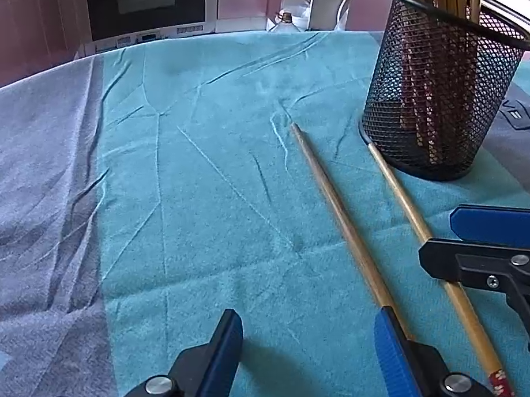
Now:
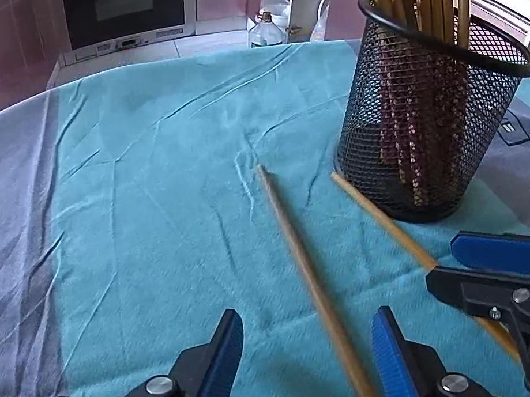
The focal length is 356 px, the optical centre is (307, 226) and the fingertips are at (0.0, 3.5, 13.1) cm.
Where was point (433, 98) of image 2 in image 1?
[448, 73]
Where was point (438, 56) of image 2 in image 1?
[452, 36]
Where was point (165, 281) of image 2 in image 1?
[206, 209]
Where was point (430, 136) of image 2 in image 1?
[445, 105]
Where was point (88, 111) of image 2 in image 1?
[132, 74]
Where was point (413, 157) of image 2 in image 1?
[429, 120]
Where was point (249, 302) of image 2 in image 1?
[283, 229]
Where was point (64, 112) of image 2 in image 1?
[109, 73]
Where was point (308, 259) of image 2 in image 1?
[337, 198]
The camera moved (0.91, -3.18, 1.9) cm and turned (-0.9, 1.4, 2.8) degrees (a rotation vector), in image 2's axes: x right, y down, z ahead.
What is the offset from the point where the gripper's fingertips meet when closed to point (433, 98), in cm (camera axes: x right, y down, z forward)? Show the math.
Match in image 1: (448, 73)
Lens distortion: too large to triangulate
Depth by eye ≈ 13.2 cm
Right of the camera ≈ 5.1 cm
Down from the camera ≈ -5.2 cm
Offset = (right, down, depth) - fingertips = (5.1, -5.2, 13.2) - (0.0, 3.5, 13.1) = (5.1, -8.7, 0.1) cm
Would the fingertips close on that exact spot? no
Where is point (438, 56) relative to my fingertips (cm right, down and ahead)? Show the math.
Match in image 1: (452, 36)
Lens distortion: too large to triangulate
Depth by eye ≈ 11.7 cm
Right of the camera ≈ 4.9 cm
Down from the camera ≈ -6.5 cm
Offset = (right, down, depth) - fingertips = (4.9, -6.5, 11.7) - (0.0, 3.5, 13.1) = (4.9, -10.0, -1.4) cm
Would the fingertips close on that exact spot? no
